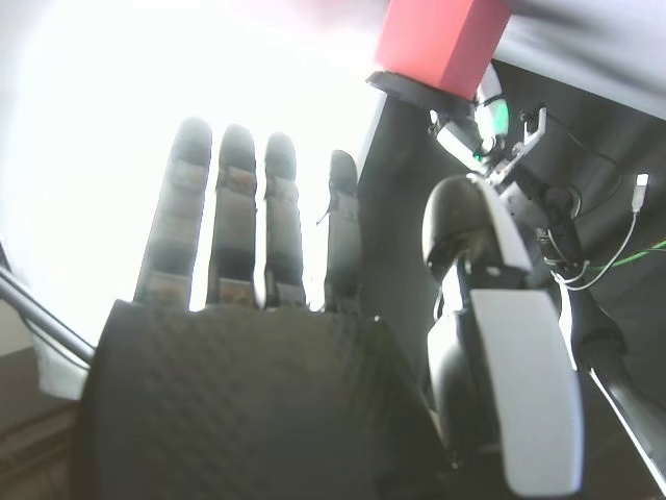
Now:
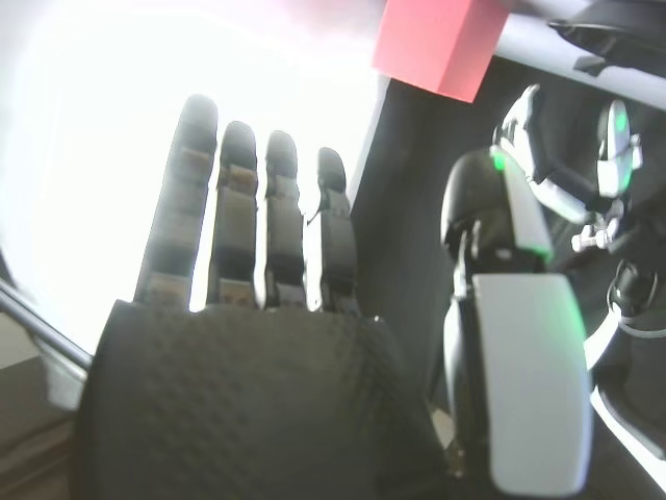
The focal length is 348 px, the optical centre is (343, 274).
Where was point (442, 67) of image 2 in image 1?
[444, 63]
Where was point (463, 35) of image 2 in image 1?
[465, 33]
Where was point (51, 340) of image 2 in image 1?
[48, 325]
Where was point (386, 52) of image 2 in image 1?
[389, 48]
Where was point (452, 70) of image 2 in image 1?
[453, 66]
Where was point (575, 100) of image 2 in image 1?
[572, 106]
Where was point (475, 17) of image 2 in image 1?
[476, 15]
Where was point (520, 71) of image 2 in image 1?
[519, 76]
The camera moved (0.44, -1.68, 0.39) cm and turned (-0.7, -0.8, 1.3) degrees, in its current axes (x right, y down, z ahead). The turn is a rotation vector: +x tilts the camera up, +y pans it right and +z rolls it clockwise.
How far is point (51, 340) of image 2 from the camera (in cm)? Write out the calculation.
In image 1: (48, 325)
Lens distortion: too large to triangulate
Estimated depth ≈ 46.0 cm
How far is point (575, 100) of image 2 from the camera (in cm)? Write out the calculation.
In image 1: (572, 106)
Lens distortion: too large to triangulate
Estimated depth ≈ 78.2 cm
